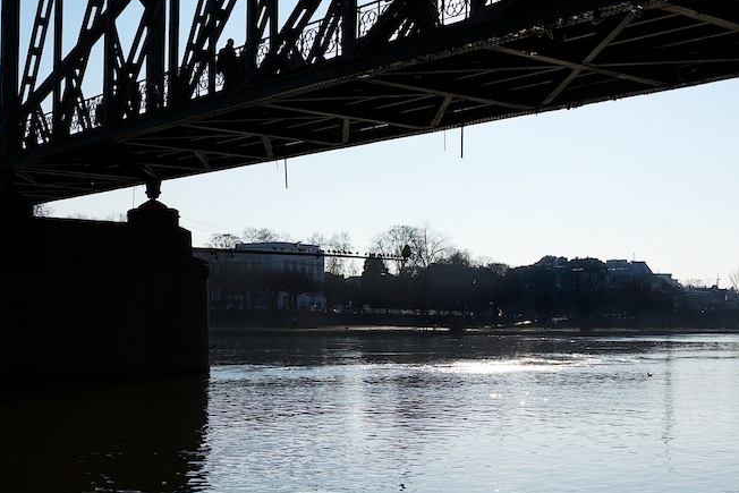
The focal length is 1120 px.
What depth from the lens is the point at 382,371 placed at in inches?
2078

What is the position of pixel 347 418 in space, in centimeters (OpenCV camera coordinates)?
(-58, 452, 2934)

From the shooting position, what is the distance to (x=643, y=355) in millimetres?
78073

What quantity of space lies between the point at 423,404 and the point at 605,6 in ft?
54.9

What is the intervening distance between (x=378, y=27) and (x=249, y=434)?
32.1 ft

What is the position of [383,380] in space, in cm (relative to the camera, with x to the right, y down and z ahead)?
(58, 547, 4575)

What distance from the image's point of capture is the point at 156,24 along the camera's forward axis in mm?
39123

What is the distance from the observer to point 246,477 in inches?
749

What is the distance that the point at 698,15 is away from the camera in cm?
2077

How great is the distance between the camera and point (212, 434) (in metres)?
25.3

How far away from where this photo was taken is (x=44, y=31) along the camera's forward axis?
45.8m

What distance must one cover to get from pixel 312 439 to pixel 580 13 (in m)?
10.7

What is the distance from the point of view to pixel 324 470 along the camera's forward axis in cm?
1984

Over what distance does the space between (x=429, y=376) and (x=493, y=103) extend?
21.3 m

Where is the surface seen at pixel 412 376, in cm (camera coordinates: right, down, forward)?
(185, 566, 4860)

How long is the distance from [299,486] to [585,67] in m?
12.0

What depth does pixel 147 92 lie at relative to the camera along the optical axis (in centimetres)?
3683
